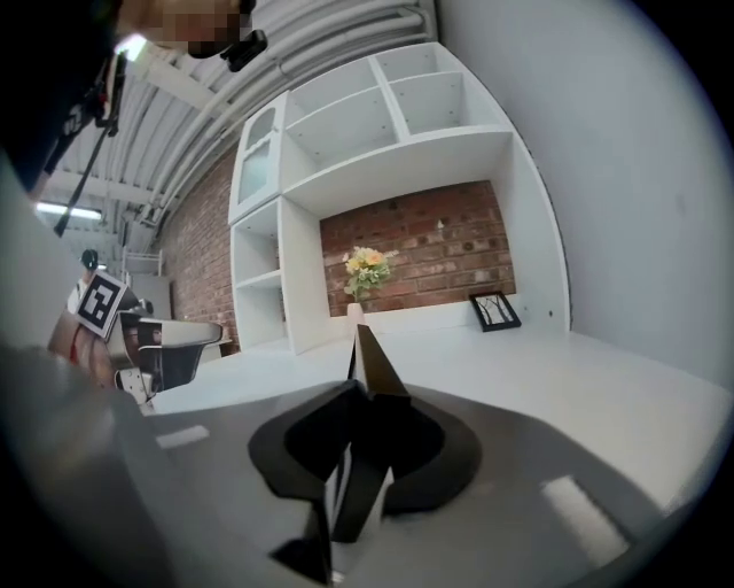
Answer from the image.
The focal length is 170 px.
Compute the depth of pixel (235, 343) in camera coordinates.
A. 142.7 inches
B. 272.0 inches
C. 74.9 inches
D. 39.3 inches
D.
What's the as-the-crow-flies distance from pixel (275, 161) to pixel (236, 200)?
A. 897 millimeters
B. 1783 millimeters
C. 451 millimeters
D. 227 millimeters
D.
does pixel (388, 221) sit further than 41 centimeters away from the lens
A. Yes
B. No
A.
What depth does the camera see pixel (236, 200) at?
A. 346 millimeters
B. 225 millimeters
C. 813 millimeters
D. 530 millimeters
D.
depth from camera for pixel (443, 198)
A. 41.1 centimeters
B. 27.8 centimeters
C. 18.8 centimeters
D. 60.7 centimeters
D.
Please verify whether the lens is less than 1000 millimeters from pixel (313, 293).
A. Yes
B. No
A.
